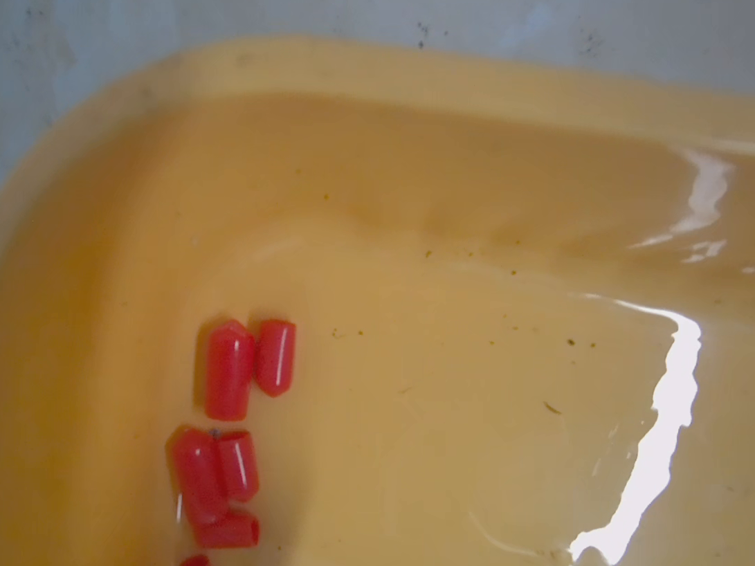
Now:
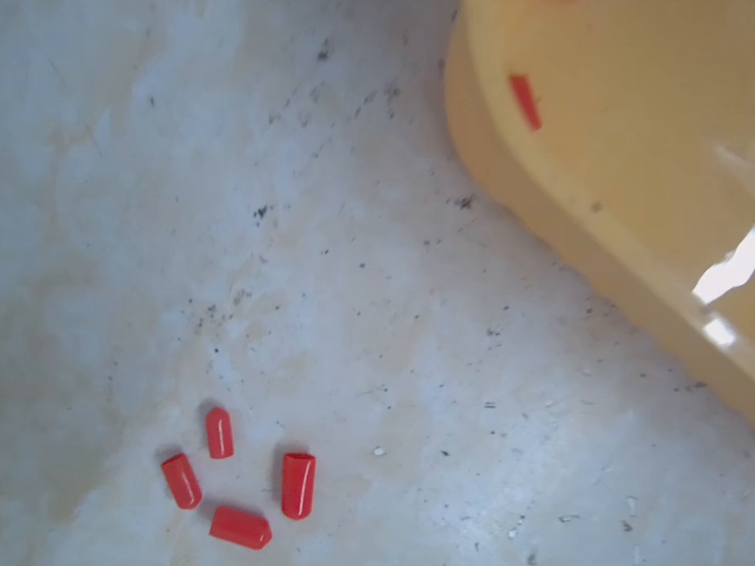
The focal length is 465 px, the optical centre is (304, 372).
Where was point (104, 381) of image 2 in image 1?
out of view
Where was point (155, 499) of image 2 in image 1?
out of view
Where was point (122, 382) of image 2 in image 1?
out of view
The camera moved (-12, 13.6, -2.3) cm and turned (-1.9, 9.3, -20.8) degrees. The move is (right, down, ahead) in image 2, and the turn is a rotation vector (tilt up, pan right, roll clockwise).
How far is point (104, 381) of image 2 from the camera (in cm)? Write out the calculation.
Same point in image 1: out of view, so can't triangulate
Depth ≈ 17.8 cm
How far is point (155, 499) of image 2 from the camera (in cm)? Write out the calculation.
Same point in image 1: out of view, so can't triangulate
Depth ≈ 18.7 cm
